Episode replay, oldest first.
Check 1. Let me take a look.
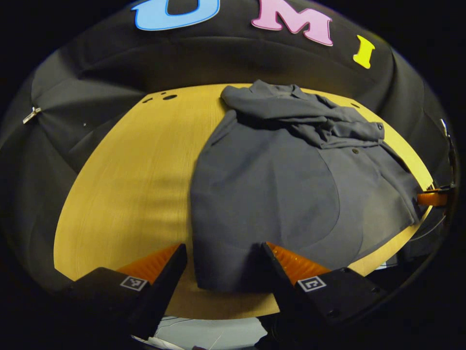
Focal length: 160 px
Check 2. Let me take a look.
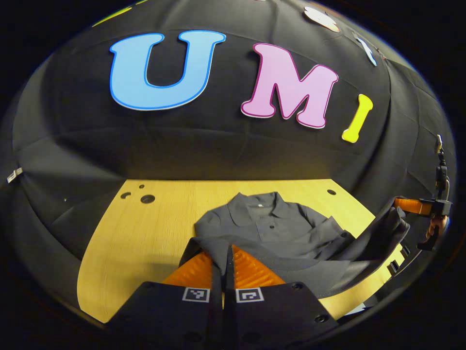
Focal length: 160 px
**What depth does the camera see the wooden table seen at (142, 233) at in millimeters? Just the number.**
345

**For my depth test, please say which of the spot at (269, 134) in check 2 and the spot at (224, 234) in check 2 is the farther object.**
spot at (269, 134) in check 2

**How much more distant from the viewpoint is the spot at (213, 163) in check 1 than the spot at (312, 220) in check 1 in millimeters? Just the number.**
63

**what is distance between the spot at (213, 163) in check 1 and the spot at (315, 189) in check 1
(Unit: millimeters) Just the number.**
150

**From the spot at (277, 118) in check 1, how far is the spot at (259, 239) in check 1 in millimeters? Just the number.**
234

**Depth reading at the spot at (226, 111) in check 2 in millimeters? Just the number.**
436

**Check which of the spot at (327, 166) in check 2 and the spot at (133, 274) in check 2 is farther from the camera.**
spot at (327, 166) in check 2

